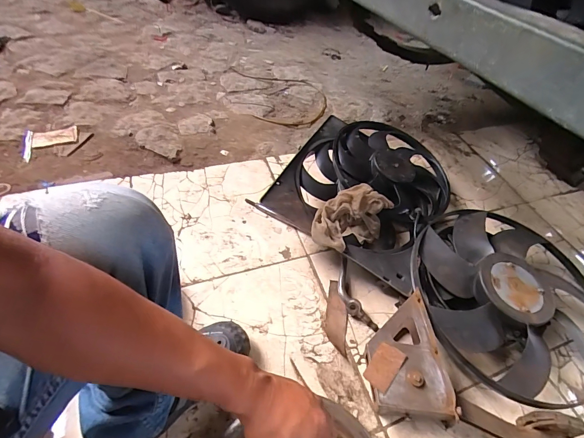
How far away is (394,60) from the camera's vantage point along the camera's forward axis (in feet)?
4.700

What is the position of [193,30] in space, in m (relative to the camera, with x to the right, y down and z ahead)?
(-0.439, -0.852, 1.490)

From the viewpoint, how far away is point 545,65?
426 millimetres

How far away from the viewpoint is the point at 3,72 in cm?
106.7

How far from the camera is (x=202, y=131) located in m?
1.071

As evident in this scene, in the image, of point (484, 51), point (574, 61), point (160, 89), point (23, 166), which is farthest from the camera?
point (160, 89)

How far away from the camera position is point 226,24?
155.7 centimetres

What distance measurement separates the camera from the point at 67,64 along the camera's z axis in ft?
3.767

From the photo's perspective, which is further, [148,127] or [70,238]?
[148,127]

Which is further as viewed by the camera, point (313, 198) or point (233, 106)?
point (233, 106)

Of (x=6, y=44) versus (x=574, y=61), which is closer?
(x=574, y=61)

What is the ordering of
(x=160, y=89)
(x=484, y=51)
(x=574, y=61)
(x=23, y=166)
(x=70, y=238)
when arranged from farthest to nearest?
1. (x=160, y=89)
2. (x=23, y=166)
3. (x=484, y=51)
4. (x=574, y=61)
5. (x=70, y=238)

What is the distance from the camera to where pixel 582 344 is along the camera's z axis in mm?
740

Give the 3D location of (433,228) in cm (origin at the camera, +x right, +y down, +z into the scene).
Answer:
(36.8, 2.3, 83.3)

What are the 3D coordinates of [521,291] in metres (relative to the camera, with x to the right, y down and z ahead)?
(0.510, 0.161, 0.708)

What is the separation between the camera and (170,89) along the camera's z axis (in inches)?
46.45

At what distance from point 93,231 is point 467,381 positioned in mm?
740

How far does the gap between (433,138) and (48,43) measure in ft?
4.675

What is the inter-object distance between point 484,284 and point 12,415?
0.768 m

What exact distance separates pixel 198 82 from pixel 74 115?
42.9 centimetres

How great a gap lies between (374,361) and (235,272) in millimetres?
369

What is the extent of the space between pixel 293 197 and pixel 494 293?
50.1 centimetres

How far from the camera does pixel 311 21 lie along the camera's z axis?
141.6 cm
